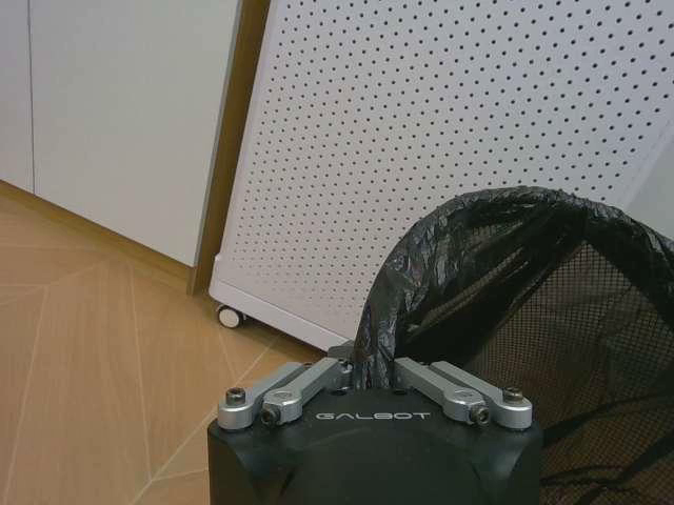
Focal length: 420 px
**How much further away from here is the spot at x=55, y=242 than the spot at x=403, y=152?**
10.7 inches.

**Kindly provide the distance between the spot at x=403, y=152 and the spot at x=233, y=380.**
17.9 inches.

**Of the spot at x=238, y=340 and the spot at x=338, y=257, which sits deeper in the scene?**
The spot at x=238, y=340.

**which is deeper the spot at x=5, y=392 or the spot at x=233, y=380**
The spot at x=233, y=380.

